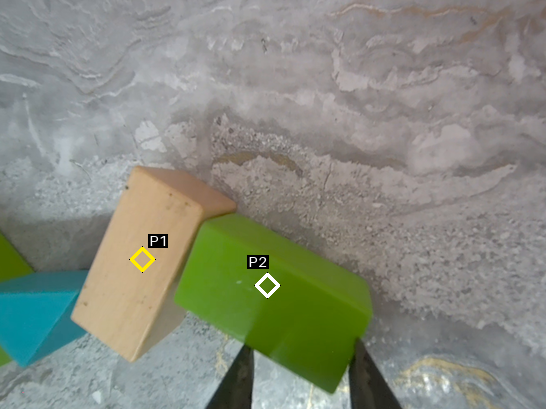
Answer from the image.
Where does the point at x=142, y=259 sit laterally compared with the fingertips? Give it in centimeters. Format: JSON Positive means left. {"left_cm": 5.7}
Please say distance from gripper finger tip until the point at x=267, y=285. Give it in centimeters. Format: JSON {"estimate_cm": 3.1}
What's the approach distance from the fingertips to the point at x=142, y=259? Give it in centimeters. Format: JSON {"estimate_cm": 1.3}
